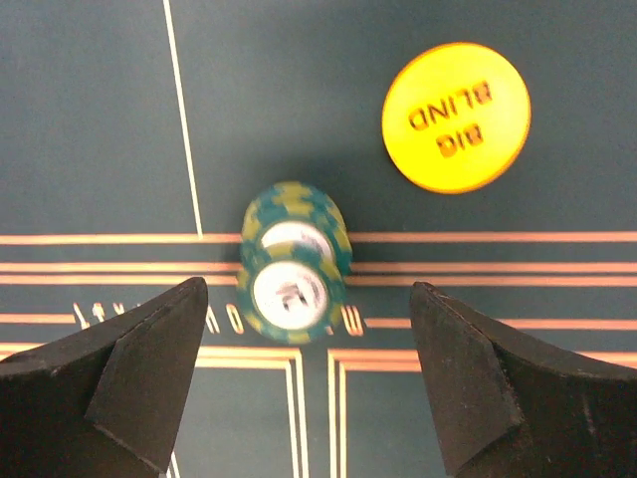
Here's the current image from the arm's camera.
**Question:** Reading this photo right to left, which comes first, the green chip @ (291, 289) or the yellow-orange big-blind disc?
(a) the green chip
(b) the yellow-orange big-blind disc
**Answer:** (b) the yellow-orange big-blind disc

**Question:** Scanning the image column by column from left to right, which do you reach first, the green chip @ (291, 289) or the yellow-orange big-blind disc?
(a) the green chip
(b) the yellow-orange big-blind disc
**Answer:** (a) the green chip

